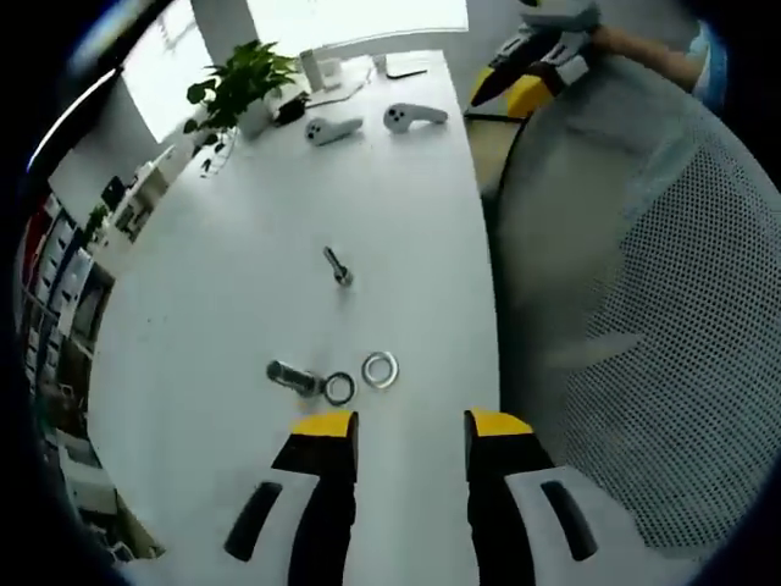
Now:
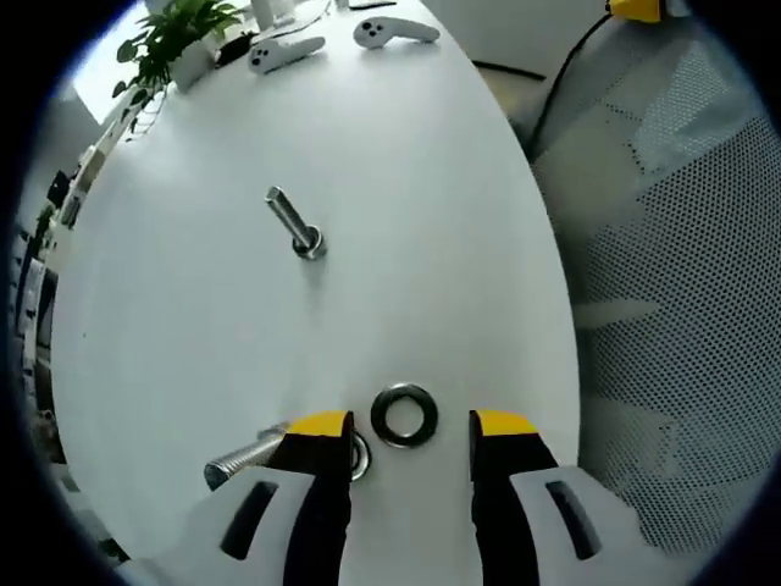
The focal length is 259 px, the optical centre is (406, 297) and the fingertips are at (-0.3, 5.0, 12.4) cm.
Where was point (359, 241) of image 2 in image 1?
[381, 279]
